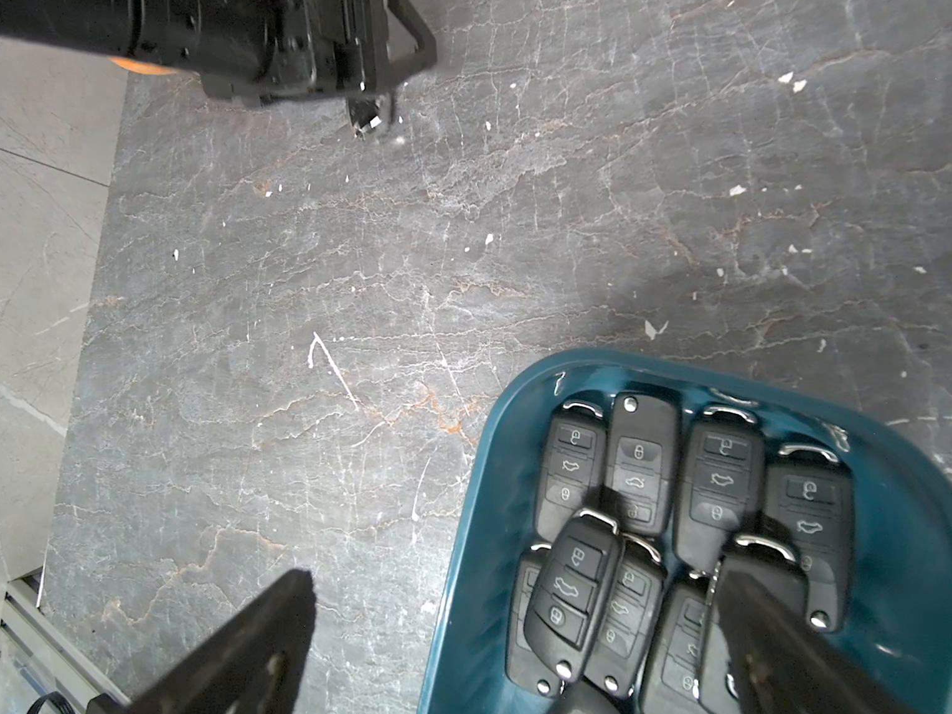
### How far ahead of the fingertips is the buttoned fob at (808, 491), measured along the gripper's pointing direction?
6.8 cm.

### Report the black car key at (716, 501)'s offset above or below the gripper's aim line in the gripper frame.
Down: 5.0 cm.

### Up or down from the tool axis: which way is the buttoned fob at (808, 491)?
Down.

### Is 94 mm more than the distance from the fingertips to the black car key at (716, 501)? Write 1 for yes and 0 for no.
0

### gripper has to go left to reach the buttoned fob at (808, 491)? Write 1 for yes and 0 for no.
0

